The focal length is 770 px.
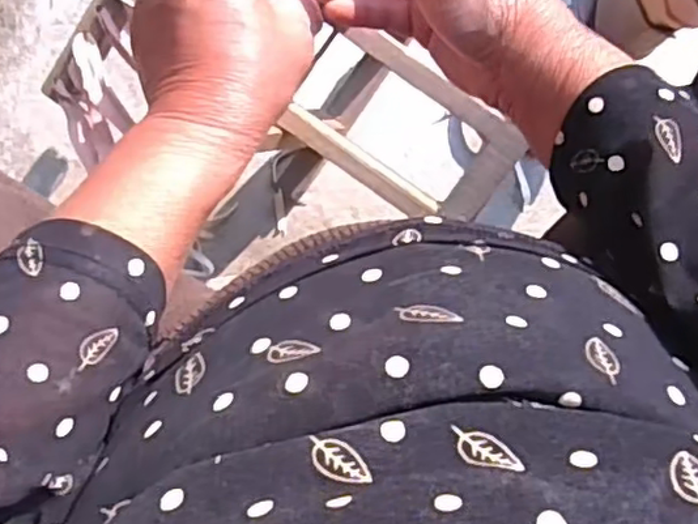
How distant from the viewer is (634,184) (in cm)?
28.3

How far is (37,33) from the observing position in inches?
25.90

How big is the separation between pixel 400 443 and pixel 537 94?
17.8 centimetres

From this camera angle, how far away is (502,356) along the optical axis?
0.223 metres

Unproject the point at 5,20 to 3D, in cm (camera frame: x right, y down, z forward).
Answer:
(-29.7, -21.2, 66.6)

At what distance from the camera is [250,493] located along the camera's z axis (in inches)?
7.72

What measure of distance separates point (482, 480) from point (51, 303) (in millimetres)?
170

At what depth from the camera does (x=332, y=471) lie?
0.196 metres

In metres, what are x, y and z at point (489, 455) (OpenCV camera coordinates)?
(0.035, 0.047, 0.192)

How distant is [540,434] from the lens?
0.195 m

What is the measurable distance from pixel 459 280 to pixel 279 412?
0.076m

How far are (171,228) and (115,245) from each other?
24mm

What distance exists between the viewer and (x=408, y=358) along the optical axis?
0.225 metres

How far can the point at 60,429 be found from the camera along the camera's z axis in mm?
268

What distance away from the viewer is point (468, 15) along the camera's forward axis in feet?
1.042

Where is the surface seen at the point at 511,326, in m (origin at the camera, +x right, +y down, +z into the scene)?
(0.050, 0.019, 0.236)
